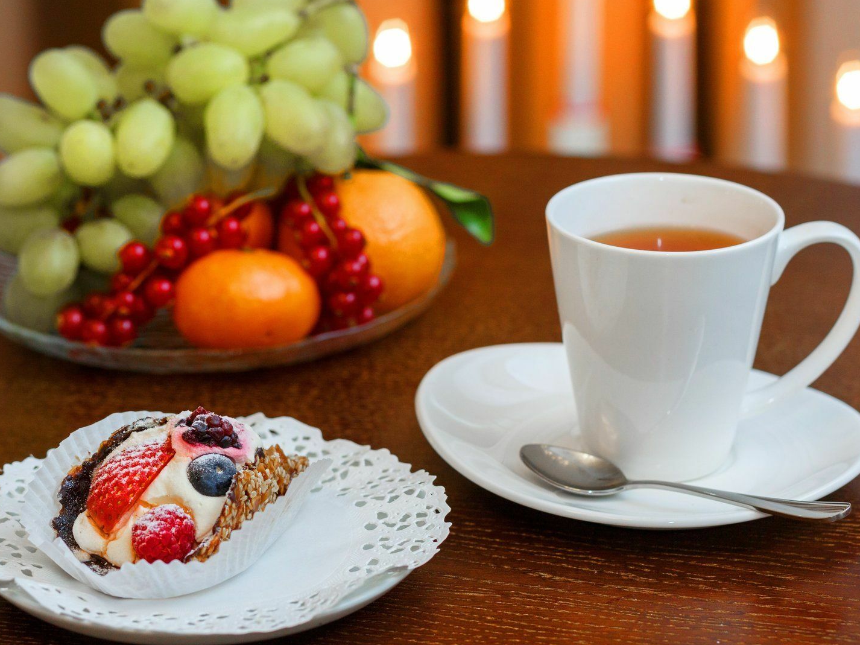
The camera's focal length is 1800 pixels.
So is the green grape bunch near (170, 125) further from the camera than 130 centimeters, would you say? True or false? False
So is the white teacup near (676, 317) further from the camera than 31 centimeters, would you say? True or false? True
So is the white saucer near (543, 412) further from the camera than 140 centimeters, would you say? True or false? False
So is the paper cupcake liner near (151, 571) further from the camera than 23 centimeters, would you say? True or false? True
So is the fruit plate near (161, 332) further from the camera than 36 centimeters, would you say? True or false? True
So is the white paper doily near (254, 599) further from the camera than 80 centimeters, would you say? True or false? False
